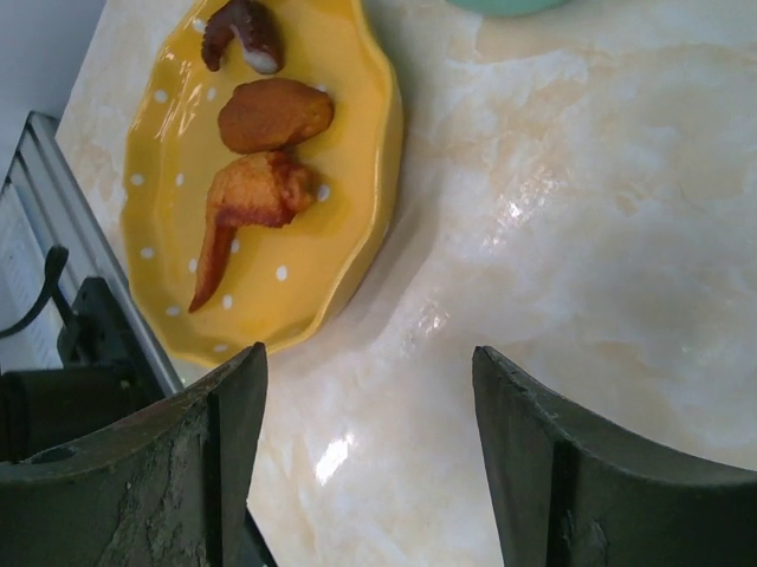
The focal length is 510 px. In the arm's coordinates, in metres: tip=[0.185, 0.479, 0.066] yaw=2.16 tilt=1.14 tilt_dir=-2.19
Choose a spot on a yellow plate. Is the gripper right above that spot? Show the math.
Yellow plate: pixel (297, 266)
Going straight down, the gripper lands at: (454, 358)
Error right in the image: about -0.073 m
Error up in the image: about 0.040 m
Image right, in the arm's axes = (cos(yaw), sin(yaw)) = (cos(2.16), sin(2.16)) = (-0.556, 0.831)
Image up, in the arm's axes = (-sin(yaw), cos(yaw)) = (-0.831, -0.556)
Move = error right * image right + error up * image up = -0.073 * (-0.556, 0.831) + 0.040 * (-0.831, -0.556) = (0.007, -0.083) m
New position = tip + move = (0.185, 0.479) + (0.007, -0.083) = (0.192, 0.396) m
Distance to move = sqrt(0.007^2 + (-0.083)^2) = 0.083 m
Lined up (within 0.02 m)? 0.083 >= 0.02, so no
